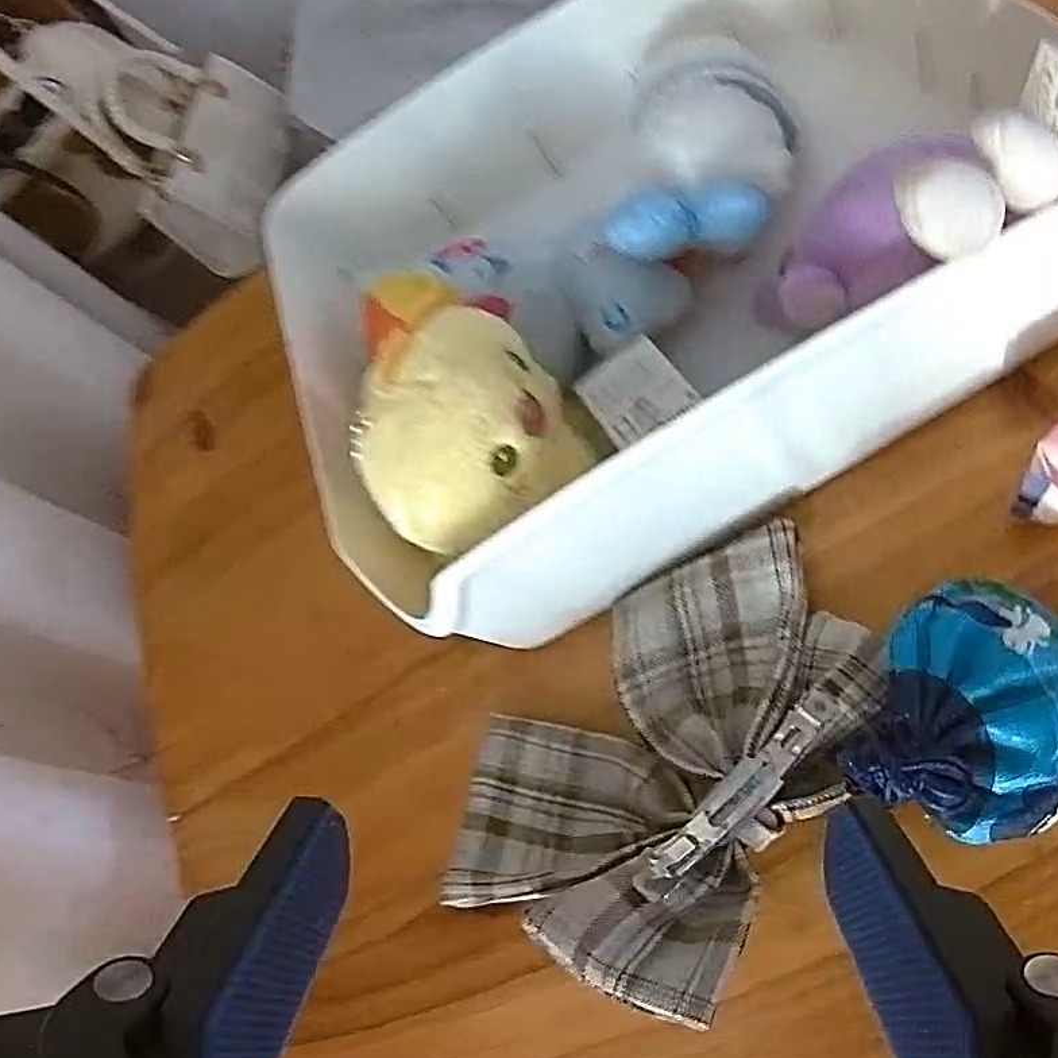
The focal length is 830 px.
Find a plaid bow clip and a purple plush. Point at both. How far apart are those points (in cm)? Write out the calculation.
Plaid bow clip: at (632, 841), depth ≈ 25.8 cm
Purple plush: at (857, 251), depth ≈ 25.4 cm
Gap in the image plane ≈ 21.1 cm
Depth gap = 25.8 - 25.4 = 0.4 cm
Straight-line distance = sqrt(gap in the image plane^2 + depth gap^2) = sqrt(21.1^2 + 0.4^2) = 21.1 cm
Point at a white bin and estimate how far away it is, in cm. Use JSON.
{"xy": [880, 38], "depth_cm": 31.4}
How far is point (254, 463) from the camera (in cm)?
37.6
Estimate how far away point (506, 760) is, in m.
0.28
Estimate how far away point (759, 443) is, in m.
0.23
